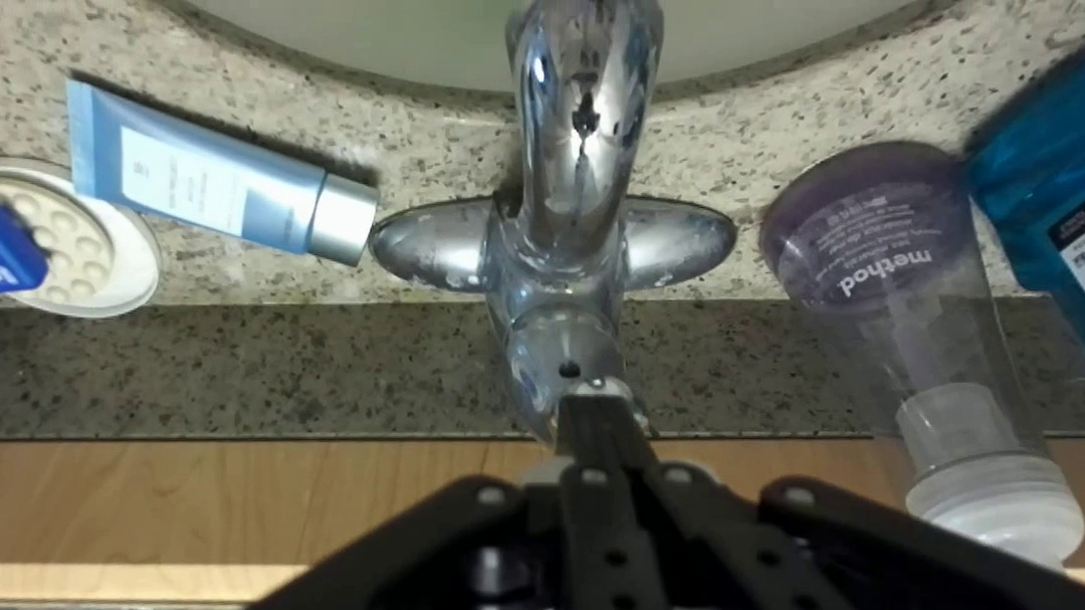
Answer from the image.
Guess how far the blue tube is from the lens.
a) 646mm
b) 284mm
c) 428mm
b)
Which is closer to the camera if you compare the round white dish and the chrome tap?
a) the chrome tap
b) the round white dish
a)
